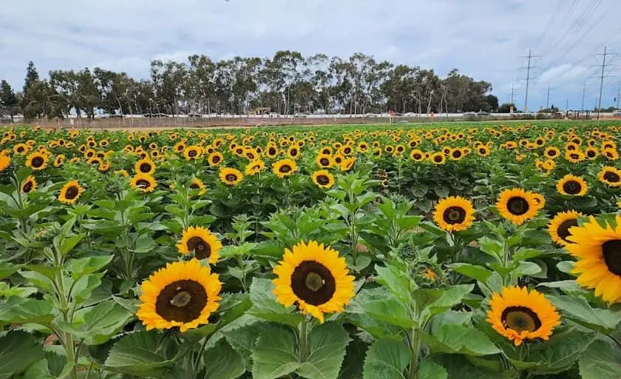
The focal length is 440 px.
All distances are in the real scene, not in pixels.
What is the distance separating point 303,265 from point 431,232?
2053 mm

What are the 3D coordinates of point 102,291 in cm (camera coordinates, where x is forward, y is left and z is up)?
(310, 148, -72)

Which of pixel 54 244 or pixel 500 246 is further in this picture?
pixel 500 246

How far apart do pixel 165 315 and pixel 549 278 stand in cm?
325

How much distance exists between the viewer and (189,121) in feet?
215

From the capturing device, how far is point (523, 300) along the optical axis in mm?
1561

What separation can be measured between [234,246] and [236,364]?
1.38 meters

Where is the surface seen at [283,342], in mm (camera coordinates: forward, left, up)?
(1596, 98, -557)

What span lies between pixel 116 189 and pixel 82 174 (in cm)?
119

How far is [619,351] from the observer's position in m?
1.50

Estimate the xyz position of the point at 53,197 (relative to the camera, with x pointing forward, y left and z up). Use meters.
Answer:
(4.59, 2.70, -0.08)

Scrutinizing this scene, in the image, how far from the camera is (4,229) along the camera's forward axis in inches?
156

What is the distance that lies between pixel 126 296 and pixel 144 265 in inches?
11.2

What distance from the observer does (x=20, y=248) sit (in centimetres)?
405

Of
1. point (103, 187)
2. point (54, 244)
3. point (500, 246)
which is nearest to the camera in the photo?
point (54, 244)

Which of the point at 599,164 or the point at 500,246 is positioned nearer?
the point at 500,246

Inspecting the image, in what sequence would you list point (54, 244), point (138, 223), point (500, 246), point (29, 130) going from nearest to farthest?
point (54, 244)
point (500, 246)
point (138, 223)
point (29, 130)

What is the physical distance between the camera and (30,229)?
3.76m

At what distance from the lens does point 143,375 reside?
1.49 meters

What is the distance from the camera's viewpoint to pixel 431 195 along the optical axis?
9.21m

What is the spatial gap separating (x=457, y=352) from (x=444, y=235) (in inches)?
81.7

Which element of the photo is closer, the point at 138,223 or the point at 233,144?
the point at 138,223

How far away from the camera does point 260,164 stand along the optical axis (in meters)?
6.18
